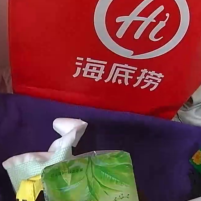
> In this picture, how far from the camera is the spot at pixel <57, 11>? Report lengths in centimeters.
Maybe 14.2 centimeters.
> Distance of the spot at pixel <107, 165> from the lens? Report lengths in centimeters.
10.1 centimeters.
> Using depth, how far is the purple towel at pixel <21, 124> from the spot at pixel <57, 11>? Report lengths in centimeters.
approx 12.6 centimeters
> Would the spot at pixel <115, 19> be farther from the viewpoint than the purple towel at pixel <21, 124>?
no
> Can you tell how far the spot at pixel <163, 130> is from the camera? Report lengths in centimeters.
Its depth is about 25.7 centimeters.
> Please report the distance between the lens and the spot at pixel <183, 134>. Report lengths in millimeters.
Approximately 267 millimeters.
